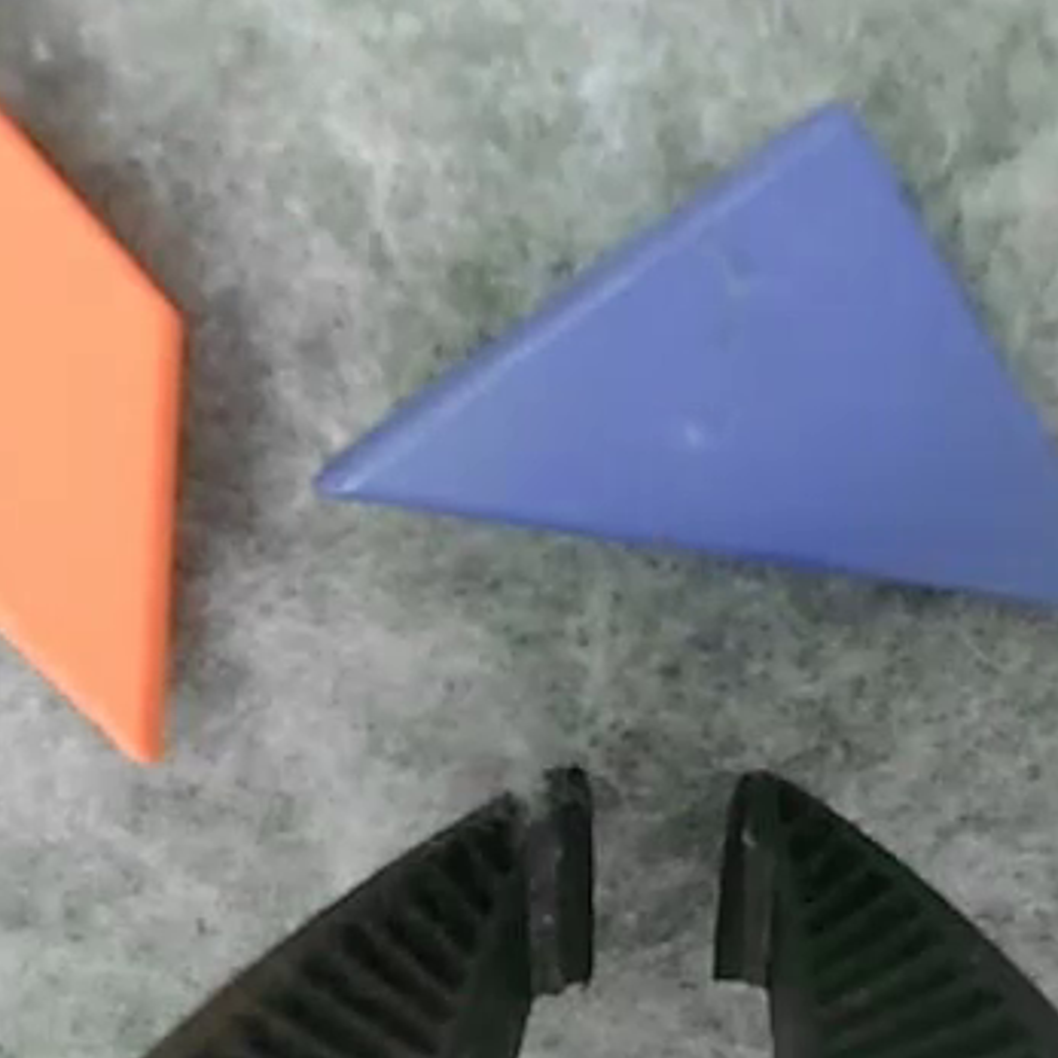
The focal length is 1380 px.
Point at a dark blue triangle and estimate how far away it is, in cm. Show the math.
Position in the image: (769, 382)
Endpoints: (729, 557), (794, 129)
Span in pixels = √((794 − 729)² + (557 − 129)²) = 433 px
Actual span ≈ 3.1 cm
Distance = focal length × actual span ÷ span in pixels = 1380 × 3.1 ÷ 433 = 9.9 cm
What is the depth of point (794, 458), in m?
0.103
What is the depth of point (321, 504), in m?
0.114
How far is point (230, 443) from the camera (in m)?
0.113
